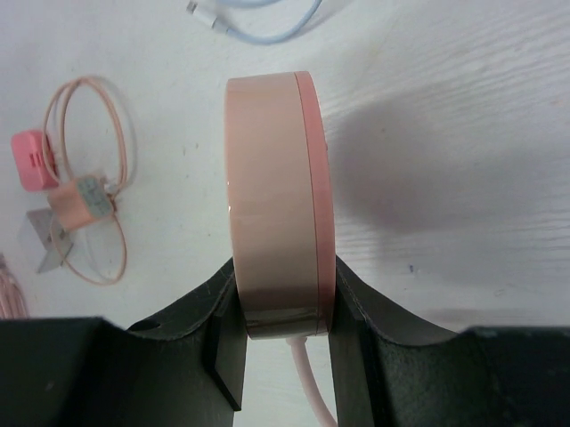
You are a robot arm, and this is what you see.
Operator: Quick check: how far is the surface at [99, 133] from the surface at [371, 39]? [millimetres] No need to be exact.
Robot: 263mm
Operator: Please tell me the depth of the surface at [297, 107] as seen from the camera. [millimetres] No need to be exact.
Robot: 99mm
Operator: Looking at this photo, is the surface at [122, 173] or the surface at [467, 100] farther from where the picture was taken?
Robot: the surface at [122, 173]
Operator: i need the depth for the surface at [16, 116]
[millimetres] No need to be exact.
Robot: 402mm
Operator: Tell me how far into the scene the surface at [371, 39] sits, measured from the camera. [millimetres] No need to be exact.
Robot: 178mm
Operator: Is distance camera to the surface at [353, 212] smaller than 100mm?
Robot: nope
